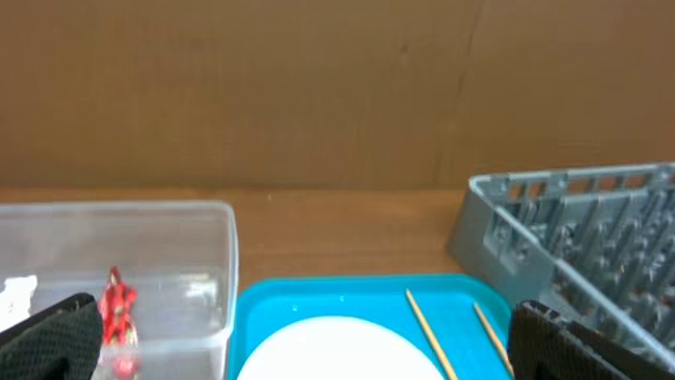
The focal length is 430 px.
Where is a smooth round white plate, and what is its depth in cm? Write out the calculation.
Pixel: (334, 358)
Endpoints: (247, 359), (428, 359)
Size in the image = 428 - 247 = 181 px
Physical size ≈ 16.6 cm
Depth = focal length × physical size / size in the image = 430 × 16.6 / 181 = 39.4 cm
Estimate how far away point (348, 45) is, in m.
0.598
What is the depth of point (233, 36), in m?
0.579
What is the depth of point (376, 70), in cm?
61.9
